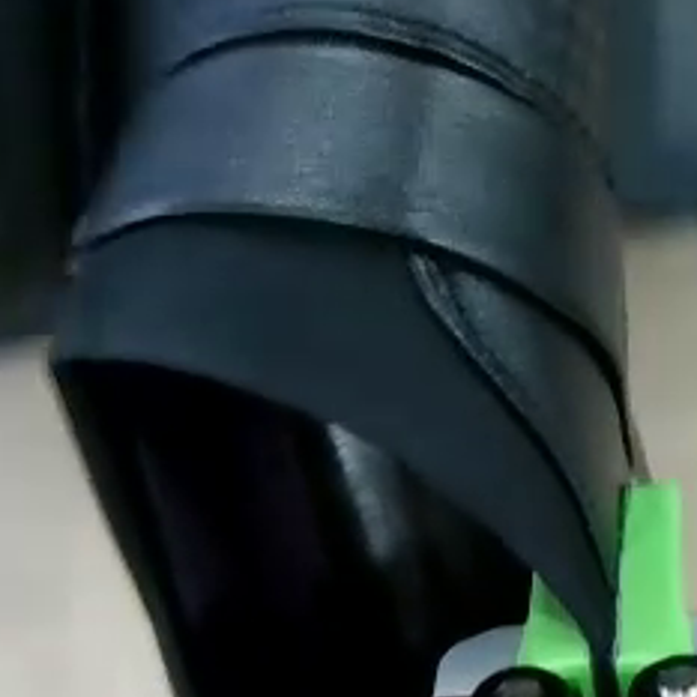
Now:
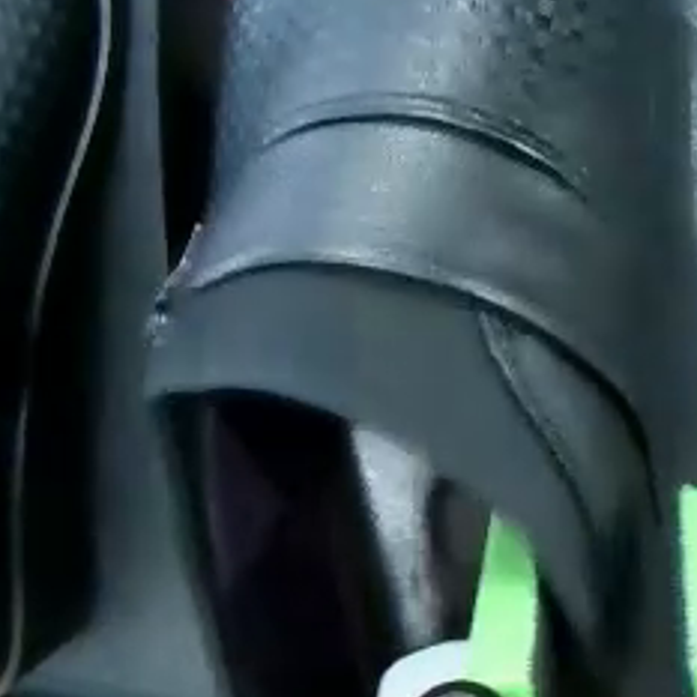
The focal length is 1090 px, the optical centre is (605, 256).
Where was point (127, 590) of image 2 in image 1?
hidden
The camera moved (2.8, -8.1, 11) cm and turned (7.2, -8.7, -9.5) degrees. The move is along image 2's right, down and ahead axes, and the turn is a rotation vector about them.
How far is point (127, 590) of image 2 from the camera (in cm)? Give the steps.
In image 1: hidden, so can't triangulate
Depth by eye ≈ 24.7 cm
